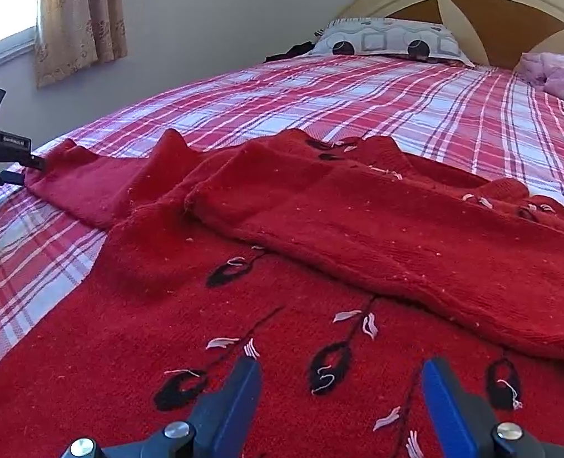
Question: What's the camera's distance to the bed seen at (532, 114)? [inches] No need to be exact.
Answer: 22 inches.

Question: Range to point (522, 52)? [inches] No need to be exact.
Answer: 44 inches.

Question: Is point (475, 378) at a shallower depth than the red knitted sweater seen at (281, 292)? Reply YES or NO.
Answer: YES.

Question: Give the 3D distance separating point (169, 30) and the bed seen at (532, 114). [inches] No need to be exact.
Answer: 65 inches.

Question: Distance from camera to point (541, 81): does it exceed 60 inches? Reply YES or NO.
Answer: NO.

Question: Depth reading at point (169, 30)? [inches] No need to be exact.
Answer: 58 inches.

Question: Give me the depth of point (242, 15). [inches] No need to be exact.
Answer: 72 inches.

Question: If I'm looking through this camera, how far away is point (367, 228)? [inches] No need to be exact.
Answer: 9 inches.

